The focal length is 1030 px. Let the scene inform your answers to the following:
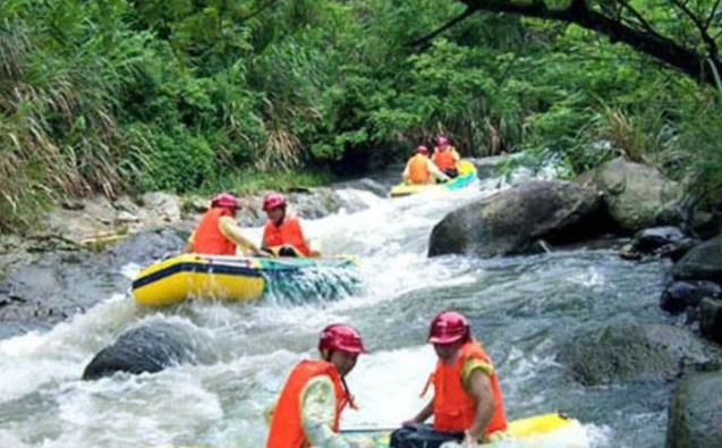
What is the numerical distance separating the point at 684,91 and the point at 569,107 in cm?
421

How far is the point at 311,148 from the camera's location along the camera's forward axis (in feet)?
65.6

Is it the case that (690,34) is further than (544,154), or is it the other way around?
(544,154)

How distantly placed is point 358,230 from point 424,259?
244 centimetres

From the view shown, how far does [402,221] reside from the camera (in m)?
14.7

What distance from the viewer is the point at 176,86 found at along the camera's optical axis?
16594 mm

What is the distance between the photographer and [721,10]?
748 centimetres

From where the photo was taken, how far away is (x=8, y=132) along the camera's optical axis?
448 inches

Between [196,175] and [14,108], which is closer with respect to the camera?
[14,108]

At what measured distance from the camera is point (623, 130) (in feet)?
40.4

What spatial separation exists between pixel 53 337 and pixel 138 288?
2.91 ft

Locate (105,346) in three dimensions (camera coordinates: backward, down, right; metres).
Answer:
(-8.57, 1.02, -2.12)

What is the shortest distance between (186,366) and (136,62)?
8551 millimetres

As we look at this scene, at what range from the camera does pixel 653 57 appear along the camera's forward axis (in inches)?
293

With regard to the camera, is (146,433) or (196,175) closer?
(146,433)

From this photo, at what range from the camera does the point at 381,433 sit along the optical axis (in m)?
5.32

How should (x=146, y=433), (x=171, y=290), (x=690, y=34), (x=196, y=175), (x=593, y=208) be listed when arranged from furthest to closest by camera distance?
(x=196, y=175) > (x=593, y=208) > (x=171, y=290) > (x=690, y=34) > (x=146, y=433)

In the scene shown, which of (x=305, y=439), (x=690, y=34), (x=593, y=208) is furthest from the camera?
(x=593, y=208)

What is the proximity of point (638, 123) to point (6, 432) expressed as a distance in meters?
8.18

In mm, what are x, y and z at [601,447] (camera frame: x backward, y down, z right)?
(-5770, 1248, 1343)

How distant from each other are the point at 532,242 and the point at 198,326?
4.04 m

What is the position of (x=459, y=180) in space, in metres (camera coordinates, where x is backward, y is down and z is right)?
(-17.20, -0.72, 1.64)

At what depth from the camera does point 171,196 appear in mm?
14477
